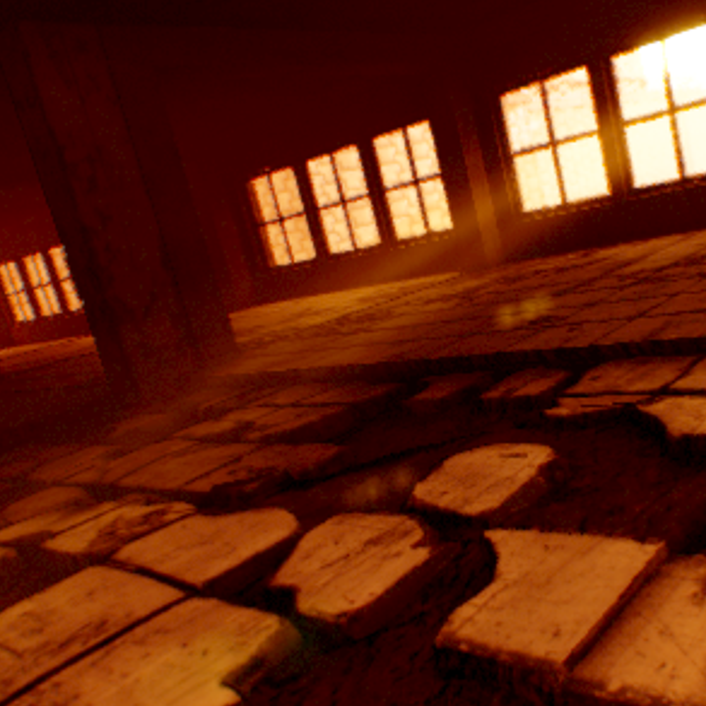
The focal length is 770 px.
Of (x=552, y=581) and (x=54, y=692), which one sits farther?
(x=54, y=692)

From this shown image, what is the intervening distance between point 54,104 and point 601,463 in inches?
194

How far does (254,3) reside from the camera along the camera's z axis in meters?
6.33

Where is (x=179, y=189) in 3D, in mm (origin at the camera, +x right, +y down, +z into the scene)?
(-1318, -1283, 6469)

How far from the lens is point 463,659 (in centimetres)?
149

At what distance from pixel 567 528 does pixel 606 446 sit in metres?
0.75

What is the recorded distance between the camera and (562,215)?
28.8 feet

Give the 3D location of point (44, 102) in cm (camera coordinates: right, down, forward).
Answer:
(-208, -172, 582)

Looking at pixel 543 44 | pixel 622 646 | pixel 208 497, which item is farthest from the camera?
pixel 543 44

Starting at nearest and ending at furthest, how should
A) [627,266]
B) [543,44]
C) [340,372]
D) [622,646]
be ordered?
1. [622,646]
2. [340,372]
3. [627,266]
4. [543,44]

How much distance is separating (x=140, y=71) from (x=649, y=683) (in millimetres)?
6113

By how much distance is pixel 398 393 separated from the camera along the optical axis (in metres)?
4.30

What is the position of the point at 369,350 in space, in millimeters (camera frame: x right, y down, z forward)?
(148, -3, 5193)

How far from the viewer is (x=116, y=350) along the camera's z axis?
6.16m

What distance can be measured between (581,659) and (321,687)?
1.81 ft

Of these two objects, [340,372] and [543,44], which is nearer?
[340,372]

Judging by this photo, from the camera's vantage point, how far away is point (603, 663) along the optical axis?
136 cm

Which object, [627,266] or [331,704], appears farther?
[627,266]

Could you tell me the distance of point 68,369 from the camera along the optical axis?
379 inches

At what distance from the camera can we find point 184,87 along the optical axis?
8.72 m

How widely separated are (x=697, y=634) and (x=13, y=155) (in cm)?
1072

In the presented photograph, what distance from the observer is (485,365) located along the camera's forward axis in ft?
13.4

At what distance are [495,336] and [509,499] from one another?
2406 mm
